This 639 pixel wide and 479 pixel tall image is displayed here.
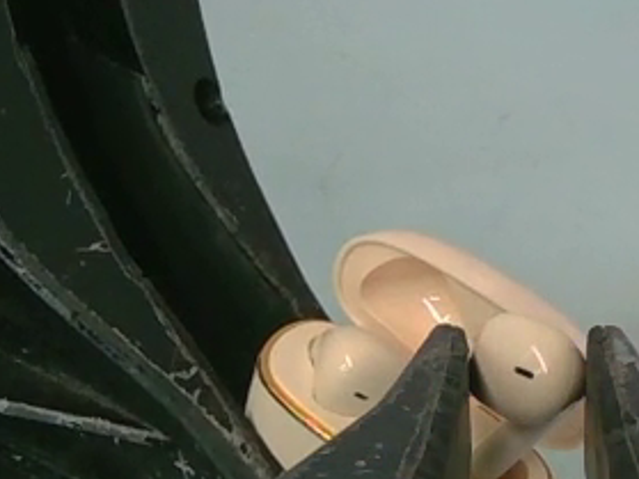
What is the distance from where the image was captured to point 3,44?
15.3 centimetres

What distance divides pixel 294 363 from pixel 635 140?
63.3cm

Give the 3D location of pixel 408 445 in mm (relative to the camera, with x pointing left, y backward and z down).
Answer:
(-9, -98, 20)

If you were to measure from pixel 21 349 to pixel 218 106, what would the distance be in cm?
5.4

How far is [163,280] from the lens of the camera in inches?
7.59

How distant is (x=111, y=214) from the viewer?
7.60 inches

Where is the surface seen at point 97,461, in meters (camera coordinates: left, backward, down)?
(0.036, -0.177, 0.037)

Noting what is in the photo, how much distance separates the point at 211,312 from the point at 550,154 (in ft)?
1.804

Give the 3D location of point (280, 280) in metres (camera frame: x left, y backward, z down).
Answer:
(0.006, -0.183, 0.007)

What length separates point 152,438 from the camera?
0.169 metres

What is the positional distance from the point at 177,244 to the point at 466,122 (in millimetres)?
529

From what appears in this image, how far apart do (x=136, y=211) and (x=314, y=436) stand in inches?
2.26

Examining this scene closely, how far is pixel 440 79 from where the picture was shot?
71.1 cm

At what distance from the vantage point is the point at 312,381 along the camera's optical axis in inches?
6.42

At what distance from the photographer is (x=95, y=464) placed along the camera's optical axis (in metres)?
0.178

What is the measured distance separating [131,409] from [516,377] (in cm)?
6.6

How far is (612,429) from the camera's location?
0.328 ft

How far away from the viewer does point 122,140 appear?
184 mm
